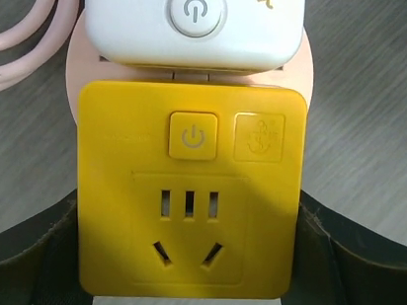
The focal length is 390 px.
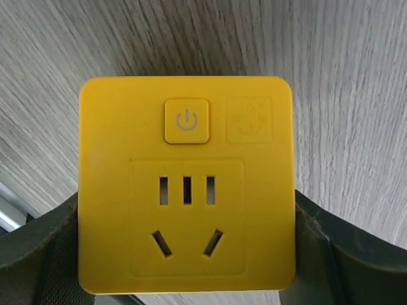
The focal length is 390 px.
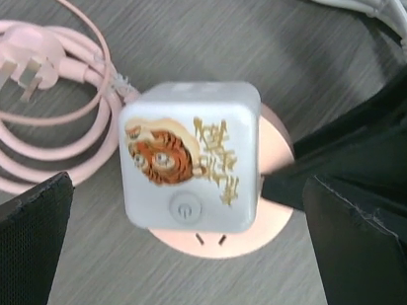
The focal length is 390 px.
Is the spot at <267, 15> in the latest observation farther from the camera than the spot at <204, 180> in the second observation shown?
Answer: yes
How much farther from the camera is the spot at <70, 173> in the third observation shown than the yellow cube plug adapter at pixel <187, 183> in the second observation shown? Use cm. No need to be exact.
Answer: 14 centimeters
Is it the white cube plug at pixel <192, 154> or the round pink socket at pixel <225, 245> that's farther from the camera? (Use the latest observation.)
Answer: the round pink socket
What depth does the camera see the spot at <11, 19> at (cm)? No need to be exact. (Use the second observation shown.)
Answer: 13 centimeters
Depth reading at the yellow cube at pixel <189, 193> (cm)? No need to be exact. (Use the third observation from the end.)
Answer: 10 centimeters
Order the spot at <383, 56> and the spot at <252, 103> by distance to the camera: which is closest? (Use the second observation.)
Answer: the spot at <252, 103>
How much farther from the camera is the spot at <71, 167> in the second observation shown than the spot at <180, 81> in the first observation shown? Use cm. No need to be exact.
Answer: 8 centimeters
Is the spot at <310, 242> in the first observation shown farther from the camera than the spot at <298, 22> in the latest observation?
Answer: no
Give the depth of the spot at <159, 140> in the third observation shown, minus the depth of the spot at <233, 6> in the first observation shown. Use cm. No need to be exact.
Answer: 6 centimeters
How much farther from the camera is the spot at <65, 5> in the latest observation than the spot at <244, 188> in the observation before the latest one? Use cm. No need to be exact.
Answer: 13 centimeters
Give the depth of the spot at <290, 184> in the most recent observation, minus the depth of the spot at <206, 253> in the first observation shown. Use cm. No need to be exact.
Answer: 10 centimeters
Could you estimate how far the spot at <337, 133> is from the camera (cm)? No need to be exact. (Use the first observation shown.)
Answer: 22 centimeters
